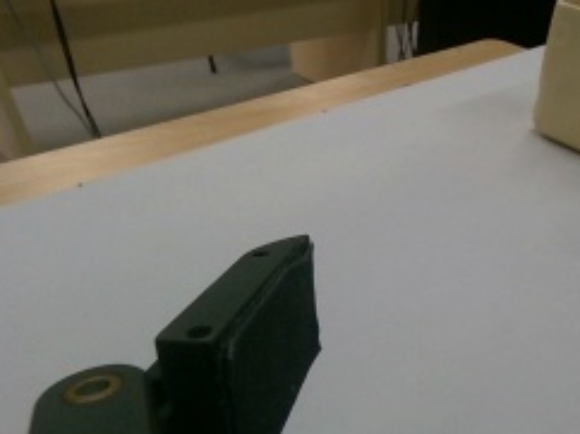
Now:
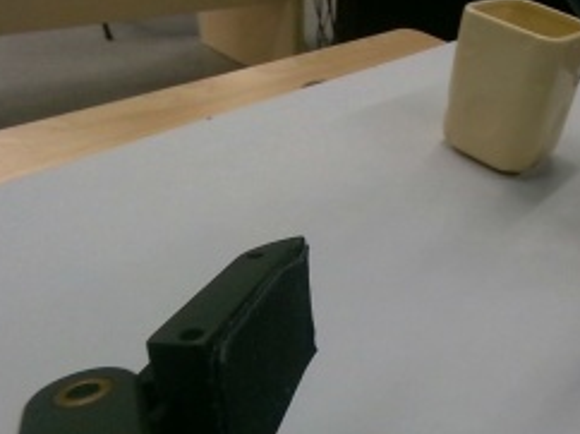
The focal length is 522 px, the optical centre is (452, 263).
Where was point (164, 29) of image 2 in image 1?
[260, 61]
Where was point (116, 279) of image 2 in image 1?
[258, 232]
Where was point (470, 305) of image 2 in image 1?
[565, 264]
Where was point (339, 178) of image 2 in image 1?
[439, 159]
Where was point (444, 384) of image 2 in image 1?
[544, 326]
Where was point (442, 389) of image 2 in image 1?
[542, 329]
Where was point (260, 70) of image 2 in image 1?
[361, 76]
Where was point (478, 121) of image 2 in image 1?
[567, 107]
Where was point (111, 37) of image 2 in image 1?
[215, 70]
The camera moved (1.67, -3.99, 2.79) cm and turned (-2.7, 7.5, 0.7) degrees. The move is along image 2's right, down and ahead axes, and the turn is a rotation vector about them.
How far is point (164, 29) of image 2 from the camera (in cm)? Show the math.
Match in image 1: (260, 61)
Lens distortion: small
With the camera's turn undone = (260, 61) rotated by (2.7, -7.5, -0.7) degrees = (170, 22)
Disparity in y = 22 - 29 = -7 px, too small to triangulate
Depth by eye ≈ 217.3 cm
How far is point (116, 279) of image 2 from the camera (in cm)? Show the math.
Match in image 1: (258, 232)
Lens distortion: small
With the camera's turn undone = (258, 232) rotated by (2.7, -7.5, -0.7) degrees = (174, 208)
Disparity in y = 208 - 279 = -71 px
Pixels from centre = 208 - 263 = -55 px
Depth = (focal length * move down - pixels from centre * move ahead) / disparity = (522 * (-3.99) - (-55) * 2.79) / (-71) = (-2082.78 - (-153.45)) / (-71) = -1929.33 / (-71) = 27.2 cm
